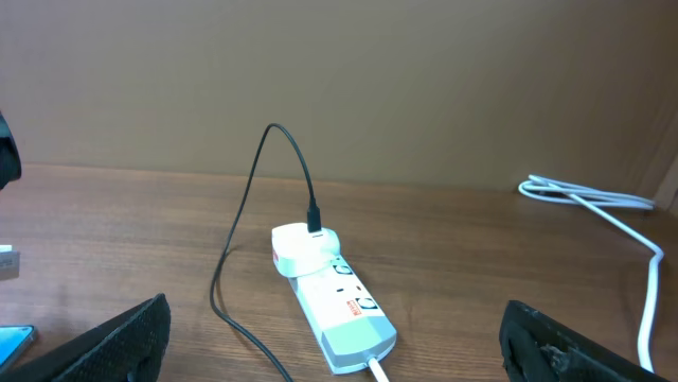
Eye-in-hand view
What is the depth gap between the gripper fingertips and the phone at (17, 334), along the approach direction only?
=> The phone at (17, 334): 5.6 inches.
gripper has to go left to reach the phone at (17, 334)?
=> Yes.
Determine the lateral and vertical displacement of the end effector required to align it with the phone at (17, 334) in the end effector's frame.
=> It's 10.9 inches left and 6.5 inches down in the gripper's frame.
